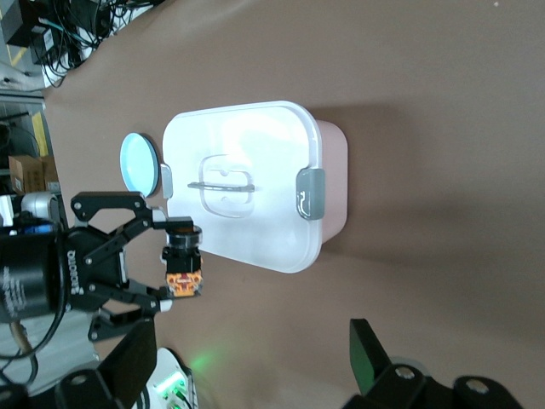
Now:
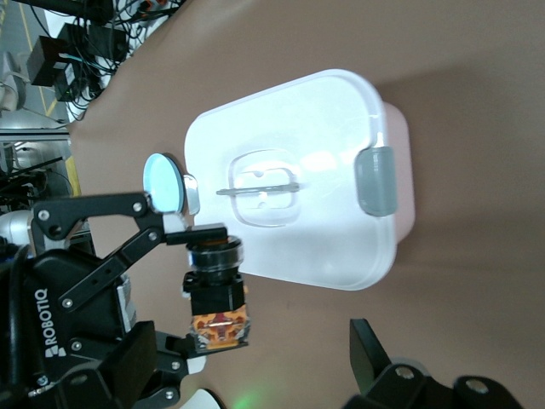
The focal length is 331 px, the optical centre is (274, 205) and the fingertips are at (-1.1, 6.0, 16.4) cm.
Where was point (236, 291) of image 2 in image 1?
[195, 261]
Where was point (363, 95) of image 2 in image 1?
[305, 126]
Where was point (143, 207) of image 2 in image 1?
[141, 205]
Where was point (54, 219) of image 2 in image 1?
[84, 208]
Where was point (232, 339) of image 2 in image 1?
[190, 291]
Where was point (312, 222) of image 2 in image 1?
[261, 218]
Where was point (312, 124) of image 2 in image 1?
[268, 142]
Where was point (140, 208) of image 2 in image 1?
[139, 205]
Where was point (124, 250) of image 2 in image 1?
[127, 231]
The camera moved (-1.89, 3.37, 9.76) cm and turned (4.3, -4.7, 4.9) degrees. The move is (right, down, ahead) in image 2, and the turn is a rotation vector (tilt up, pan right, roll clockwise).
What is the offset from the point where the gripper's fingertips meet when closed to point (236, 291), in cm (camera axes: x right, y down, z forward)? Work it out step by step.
Match in image 1: (195, 261)
Lens distortion: small
With the camera's turn undone = (195, 261) rotated by (-4.3, 4.7, -4.9) degrees = (228, 291)
Parallax in x = 228 - 236 = -8 px, too small to triangulate
Depth: about 20.0 cm
Right of the camera = (x - centre x) * depth / focal length = (236 - 274) * 20.0 / 331 = -2.3 cm
Down from the camera = (y - centre y) * depth / focal length = (291 - 205) * 20.0 / 331 = 5.2 cm
From the fingertips = (right, down, depth) - fingertips = (-2.3, 5.2, 20.0) - (-1.1, 6.0, 16.4) = (-1.2, -0.8, 3.6) cm
Between the fingers? no
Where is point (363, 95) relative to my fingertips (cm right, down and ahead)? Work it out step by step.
Match in image 1: (305, 126)
Lens distortion: small
With the camera's turn undone = (305, 126) rotated by (-4.3, 4.7, -4.9) degrees = (326, 148)
Parallax in y = 148 - 95 = 53 px
Pixels from centre = 148 - 205 = -57 px
Depth = (focal length * move down - pixels from centre * move ahead) / parallax = (331 * 3.37 - (-57) * 9.76) / 53 = (1115.47 - (-556.32)) / 53 = 1671.79 / 53 = 31.5 cm
Right of the camera = (x - centre x) * depth / focal length = (363 - 274) * 31.5 / 331 = 8.5 cm
Down from the camera = (y - centre y) * depth / focal length = (95 - 205) * 31.5 / 331 = -10.5 cm
From the fingertips = (right, down, depth) - fingertips = (8.5, -10.5, 31.5) - (-1.1, 6.0, 16.4) = (9.6, -16.5, 15.1) cm
Between the fingers? no
